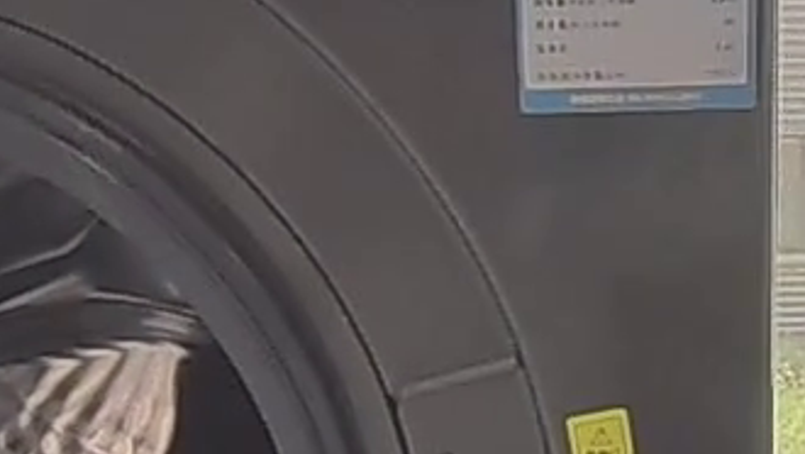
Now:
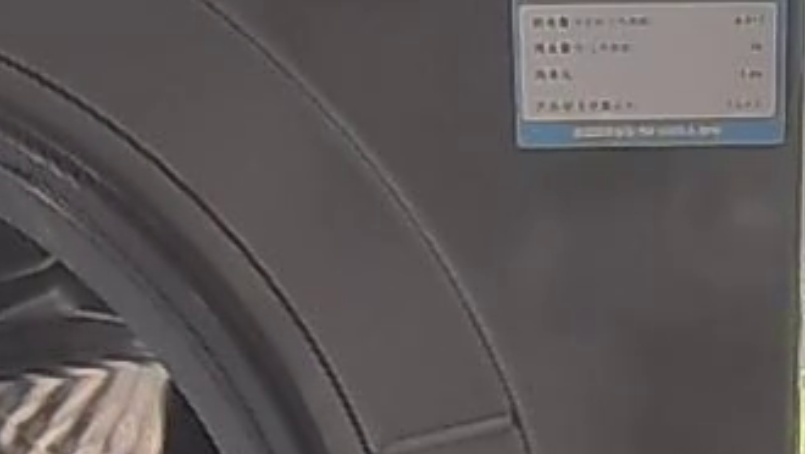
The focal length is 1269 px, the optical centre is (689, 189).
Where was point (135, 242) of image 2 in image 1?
[174, 202]
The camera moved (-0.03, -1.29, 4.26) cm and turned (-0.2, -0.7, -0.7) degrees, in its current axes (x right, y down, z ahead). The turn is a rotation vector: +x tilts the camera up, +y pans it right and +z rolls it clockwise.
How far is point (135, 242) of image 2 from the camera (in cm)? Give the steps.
Same point in image 1: (174, 202)
Lens distortion: too large to triangulate
Depth ≈ 32.9 cm
